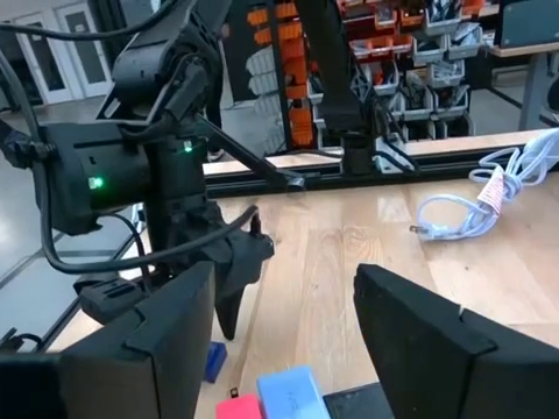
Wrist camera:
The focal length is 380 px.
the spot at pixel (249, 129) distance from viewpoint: 326.7 centimeters.
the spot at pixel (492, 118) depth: 288.2 centimeters.
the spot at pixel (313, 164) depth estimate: 68.9 centimeters.
